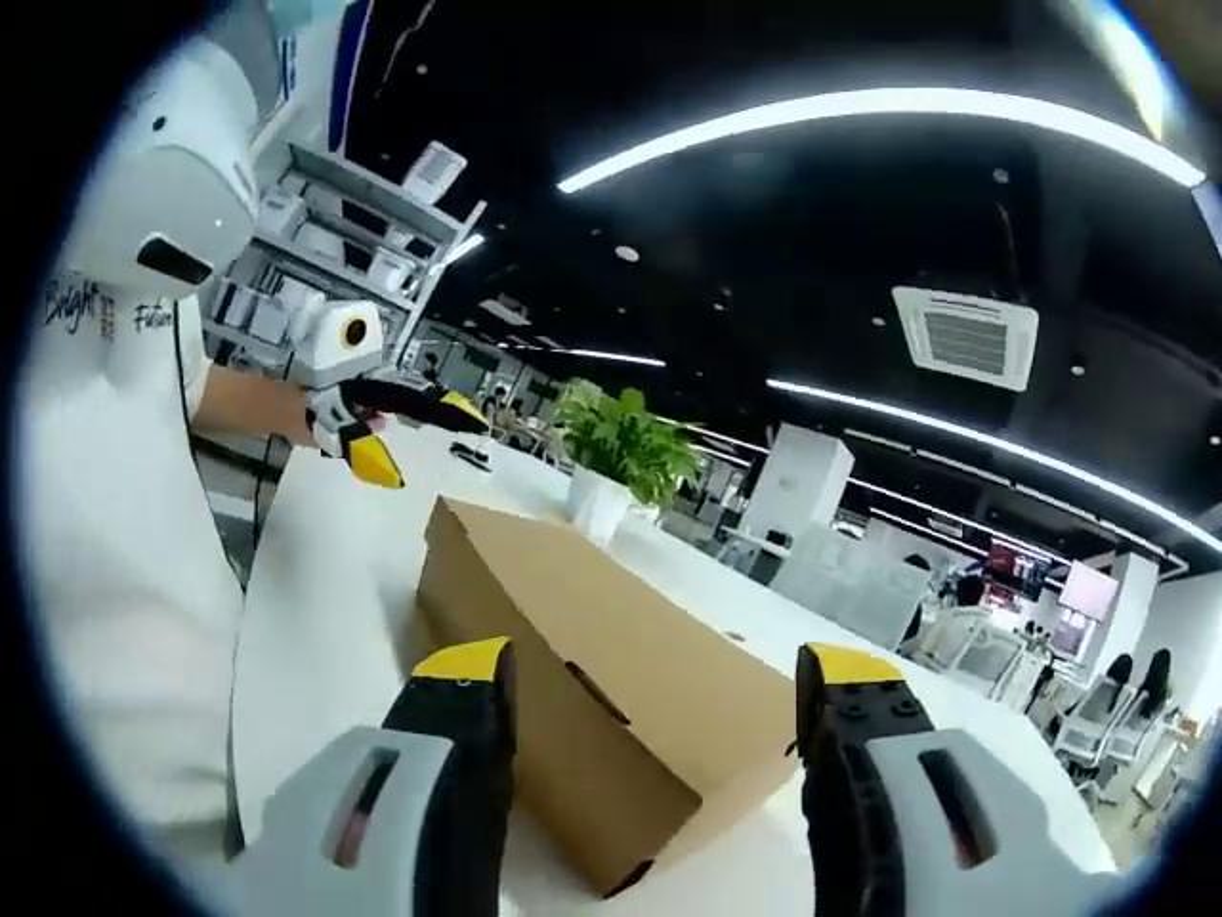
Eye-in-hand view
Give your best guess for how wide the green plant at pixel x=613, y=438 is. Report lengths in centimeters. I'd estimate 17.2 centimeters.
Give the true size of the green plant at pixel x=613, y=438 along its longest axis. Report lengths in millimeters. Maybe 363 millimeters.
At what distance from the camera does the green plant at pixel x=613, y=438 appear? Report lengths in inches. Approximately 33.1 inches.
